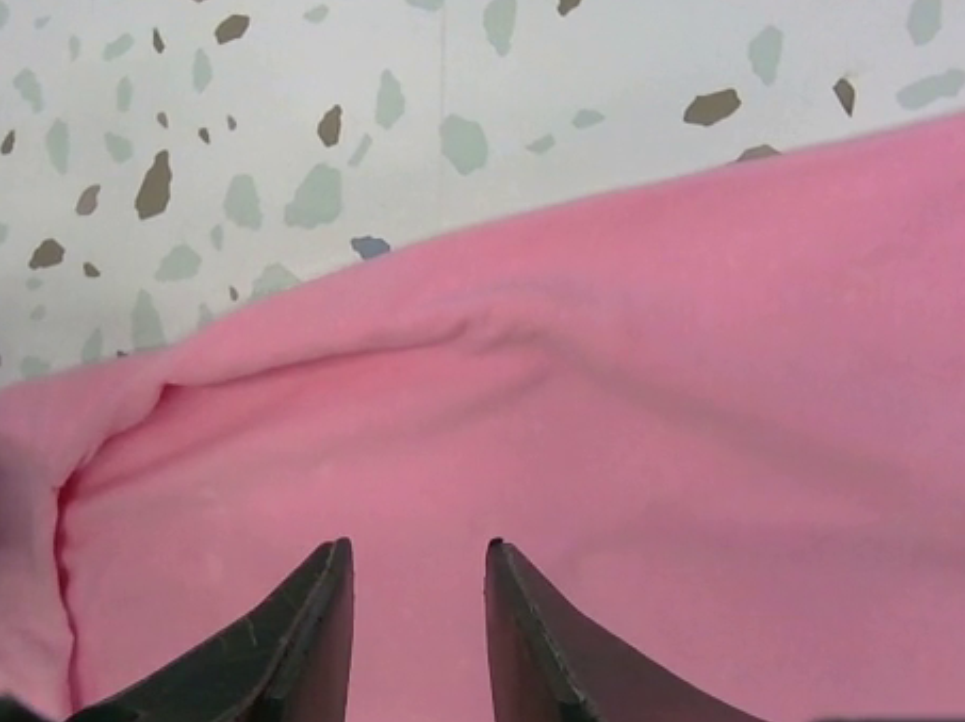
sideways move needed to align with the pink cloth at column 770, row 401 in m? Right by 0.092 metres
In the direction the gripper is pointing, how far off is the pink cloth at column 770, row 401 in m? 0.071 metres
